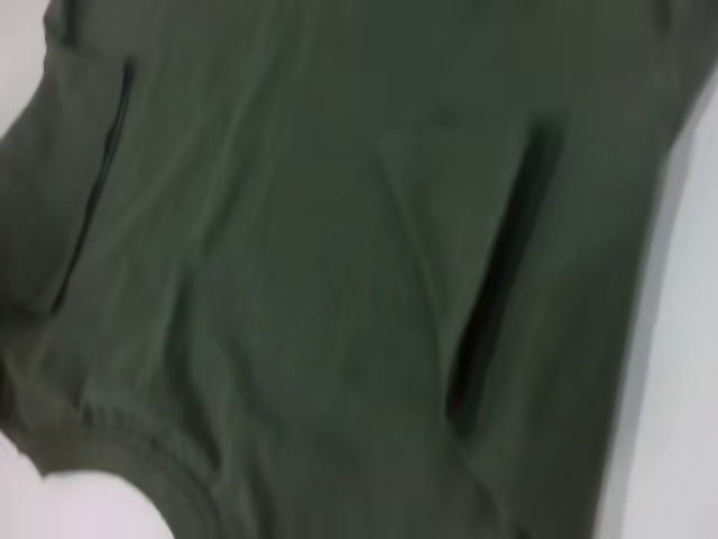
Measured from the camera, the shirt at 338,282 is 34 cm away.
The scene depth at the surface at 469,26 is 34 cm.
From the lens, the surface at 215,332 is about 37 cm away.
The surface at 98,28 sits 51 cm from the camera.
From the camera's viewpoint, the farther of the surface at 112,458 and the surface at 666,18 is the surface at 112,458.
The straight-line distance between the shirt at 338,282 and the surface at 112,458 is 17 cm.
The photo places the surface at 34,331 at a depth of 45 cm.
